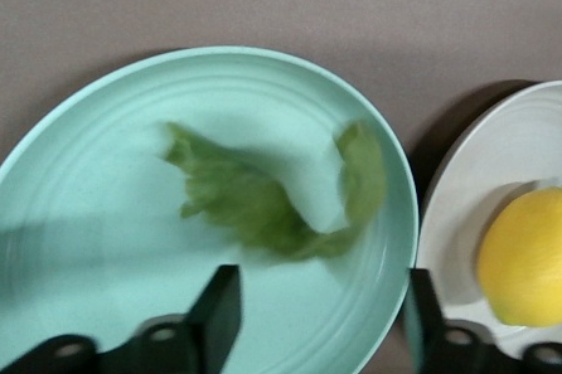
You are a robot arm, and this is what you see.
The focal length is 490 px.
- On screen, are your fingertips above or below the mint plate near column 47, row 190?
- Below
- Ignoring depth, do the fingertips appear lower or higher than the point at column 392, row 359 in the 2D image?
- Higher
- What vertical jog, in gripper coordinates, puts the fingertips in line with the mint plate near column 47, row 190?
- Up 3.2 cm
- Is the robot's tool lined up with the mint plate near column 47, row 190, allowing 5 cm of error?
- No
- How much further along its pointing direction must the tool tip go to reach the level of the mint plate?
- 3.0 cm
